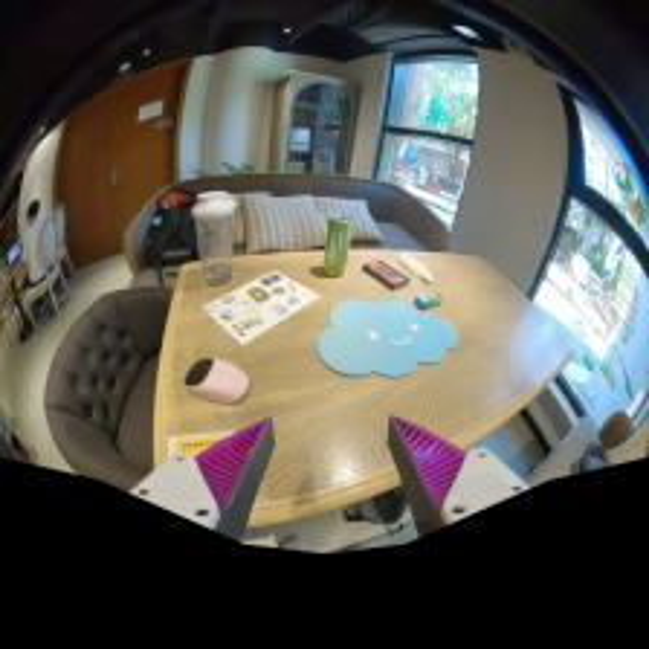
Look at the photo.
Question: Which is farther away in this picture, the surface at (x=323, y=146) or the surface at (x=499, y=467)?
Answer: the surface at (x=323, y=146)

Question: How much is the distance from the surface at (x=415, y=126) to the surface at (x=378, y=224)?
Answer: 1251 mm

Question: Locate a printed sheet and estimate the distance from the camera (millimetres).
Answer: (x=262, y=302), 530 mm

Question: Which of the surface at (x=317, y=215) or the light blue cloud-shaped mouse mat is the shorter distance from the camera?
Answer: the light blue cloud-shaped mouse mat

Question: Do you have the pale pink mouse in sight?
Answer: yes

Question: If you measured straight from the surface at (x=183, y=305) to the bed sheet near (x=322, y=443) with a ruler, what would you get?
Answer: I don't see the bed sheet anywhere in the frame.

